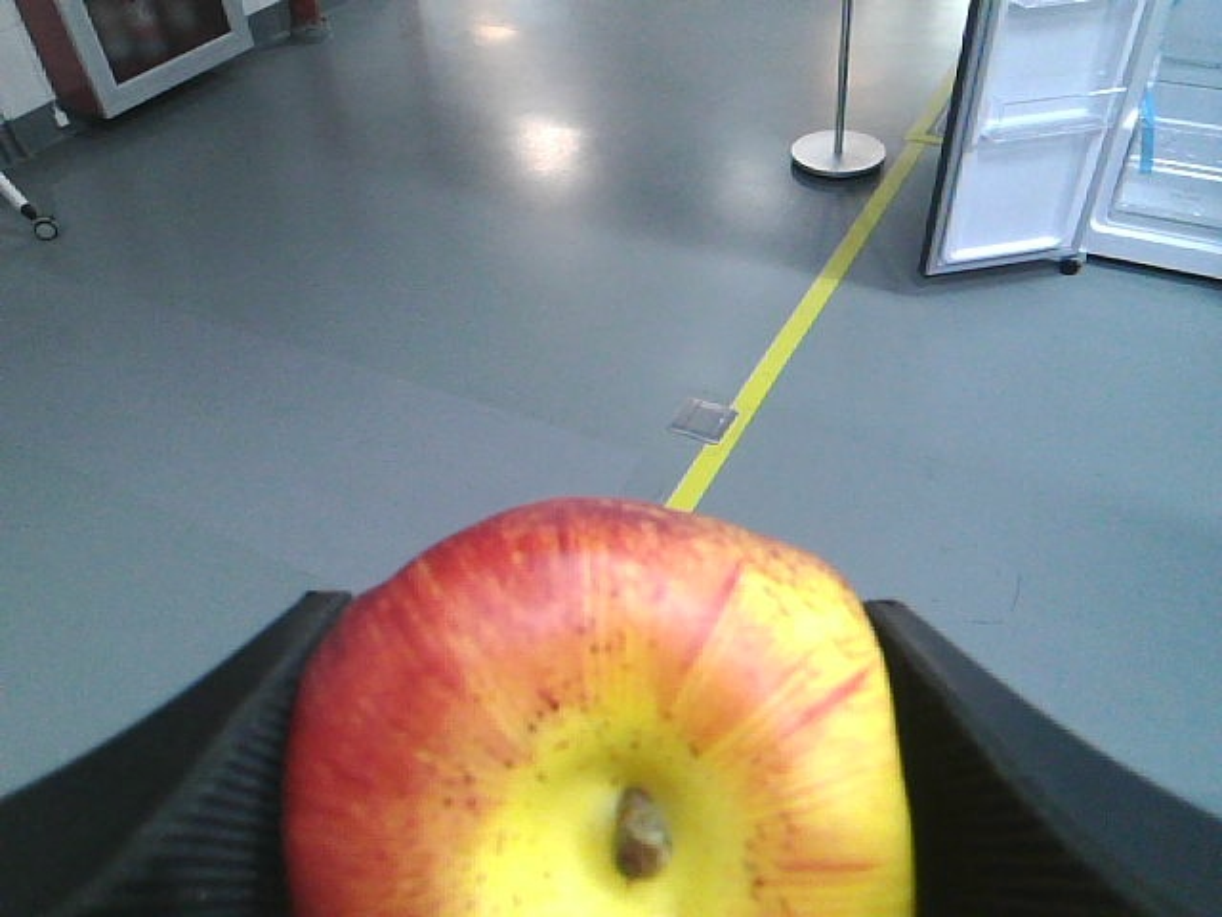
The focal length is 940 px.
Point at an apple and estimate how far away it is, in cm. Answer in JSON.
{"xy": [604, 707], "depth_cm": 9.2}
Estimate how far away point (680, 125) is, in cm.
308.1
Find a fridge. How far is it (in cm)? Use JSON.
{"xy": [1083, 119], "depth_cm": 198.4}
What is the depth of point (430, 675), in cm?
9.2
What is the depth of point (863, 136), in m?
2.844
